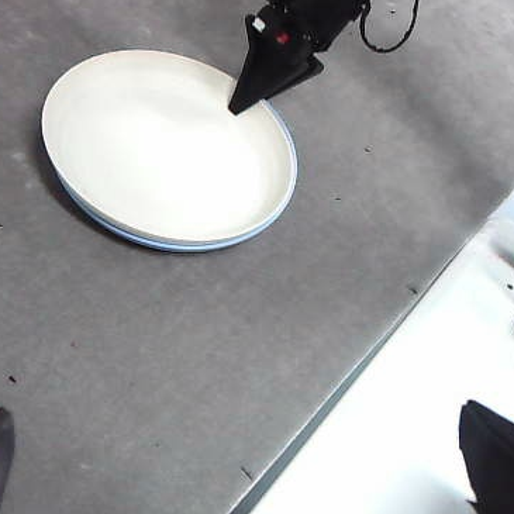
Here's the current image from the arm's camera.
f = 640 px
Report the depth value at the white plate @ (157, 140).
54.2 cm
Teleop here, how wide is the white plate @ (157, 140) so I can set the jaws?
20.7 cm
